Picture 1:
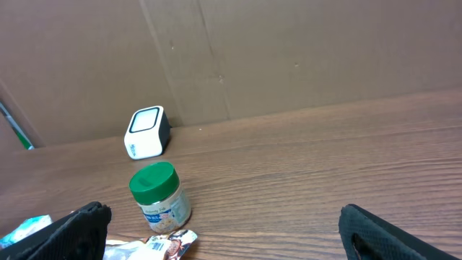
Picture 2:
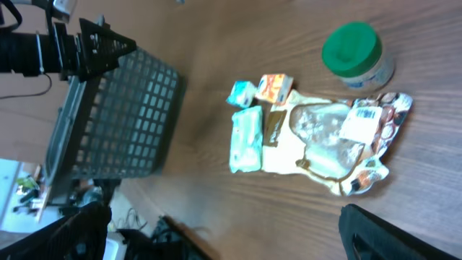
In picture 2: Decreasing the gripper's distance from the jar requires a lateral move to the right.
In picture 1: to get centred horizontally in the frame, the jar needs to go right.
